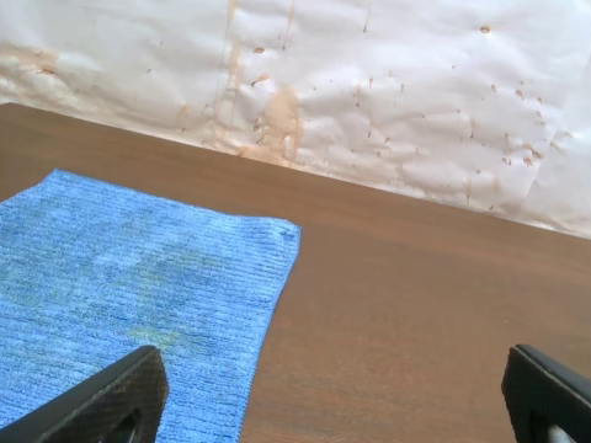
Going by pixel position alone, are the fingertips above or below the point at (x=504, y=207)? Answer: Below
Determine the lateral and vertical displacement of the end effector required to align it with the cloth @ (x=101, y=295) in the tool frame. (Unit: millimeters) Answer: Left by 190 millimeters, down by 119 millimeters
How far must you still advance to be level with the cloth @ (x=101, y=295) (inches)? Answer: 6.9 inches
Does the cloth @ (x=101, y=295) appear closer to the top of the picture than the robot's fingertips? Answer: Yes
